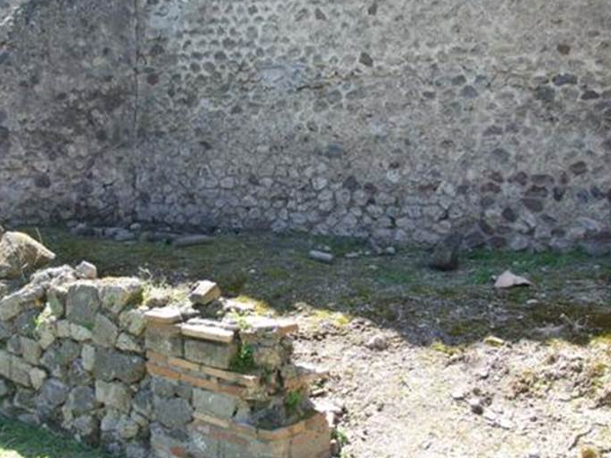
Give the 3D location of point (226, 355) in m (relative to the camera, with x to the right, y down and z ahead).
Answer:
(-0.43, 0.69, 4.74)

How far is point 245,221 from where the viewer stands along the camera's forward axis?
32.5 feet

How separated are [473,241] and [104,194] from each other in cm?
439

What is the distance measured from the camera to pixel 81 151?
32.6ft

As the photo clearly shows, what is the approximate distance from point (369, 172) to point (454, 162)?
36.3 inches

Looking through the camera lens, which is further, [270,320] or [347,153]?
[347,153]

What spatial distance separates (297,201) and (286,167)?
0.41 metres

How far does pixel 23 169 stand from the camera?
936 centimetres

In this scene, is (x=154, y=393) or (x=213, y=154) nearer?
(x=154, y=393)

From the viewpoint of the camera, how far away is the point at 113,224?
10324 mm

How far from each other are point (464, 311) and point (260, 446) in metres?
2.56

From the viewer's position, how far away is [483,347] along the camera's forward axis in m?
6.07

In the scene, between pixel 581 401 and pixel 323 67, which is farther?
pixel 323 67

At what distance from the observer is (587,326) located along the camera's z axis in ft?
20.4

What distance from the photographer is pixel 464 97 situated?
8.76 m

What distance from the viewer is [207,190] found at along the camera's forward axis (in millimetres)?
10174

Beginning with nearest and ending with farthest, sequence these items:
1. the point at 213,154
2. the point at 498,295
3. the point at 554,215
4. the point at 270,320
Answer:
1. the point at 270,320
2. the point at 498,295
3. the point at 554,215
4. the point at 213,154

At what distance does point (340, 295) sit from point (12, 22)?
4794 mm

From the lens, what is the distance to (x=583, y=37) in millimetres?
8283

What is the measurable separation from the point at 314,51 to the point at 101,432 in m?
5.41

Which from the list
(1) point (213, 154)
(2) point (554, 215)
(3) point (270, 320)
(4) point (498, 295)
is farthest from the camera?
(1) point (213, 154)

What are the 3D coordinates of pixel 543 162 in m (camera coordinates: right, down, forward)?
(2.30, -0.65, 8.48)

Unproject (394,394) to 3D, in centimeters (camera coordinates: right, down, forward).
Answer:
(57, 107, 562)
